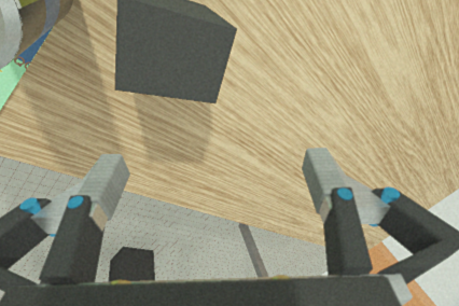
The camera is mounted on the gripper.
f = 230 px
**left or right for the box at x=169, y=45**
left

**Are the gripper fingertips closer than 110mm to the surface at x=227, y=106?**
No

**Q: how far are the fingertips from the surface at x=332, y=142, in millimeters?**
368

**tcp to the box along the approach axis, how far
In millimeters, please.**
80

